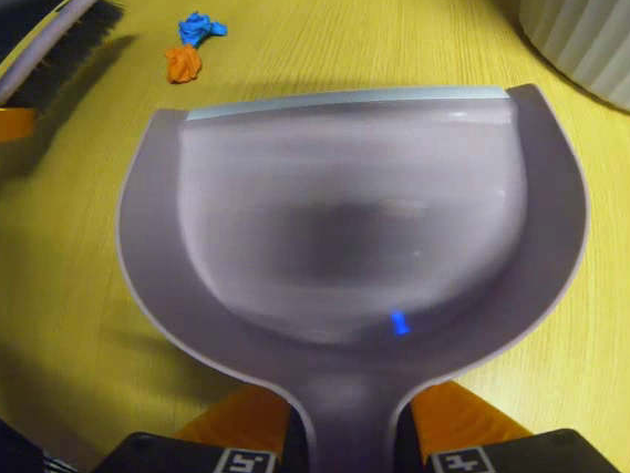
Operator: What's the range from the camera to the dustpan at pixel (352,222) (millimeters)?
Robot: About 169 millimeters.
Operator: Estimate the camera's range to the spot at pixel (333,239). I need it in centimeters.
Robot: Its depth is about 16.9 centimeters.
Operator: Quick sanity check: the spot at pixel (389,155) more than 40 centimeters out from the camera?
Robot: no
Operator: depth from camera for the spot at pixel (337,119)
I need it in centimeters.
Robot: Roughly 16.9 centimeters from the viewpoint.
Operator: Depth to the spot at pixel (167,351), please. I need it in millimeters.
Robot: Depth: 180 millimeters.
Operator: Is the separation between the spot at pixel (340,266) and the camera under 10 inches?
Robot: yes
